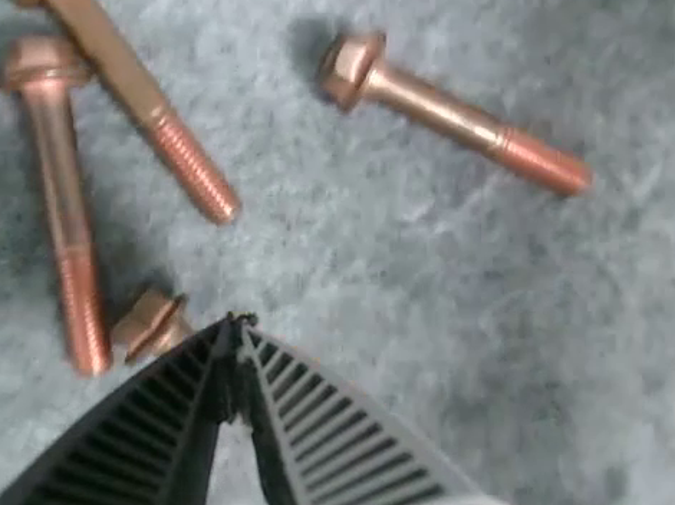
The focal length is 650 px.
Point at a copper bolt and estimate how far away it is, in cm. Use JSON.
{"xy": [355, 73], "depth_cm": 14.8}
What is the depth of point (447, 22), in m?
0.166
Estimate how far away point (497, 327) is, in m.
0.167
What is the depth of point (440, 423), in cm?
16.4
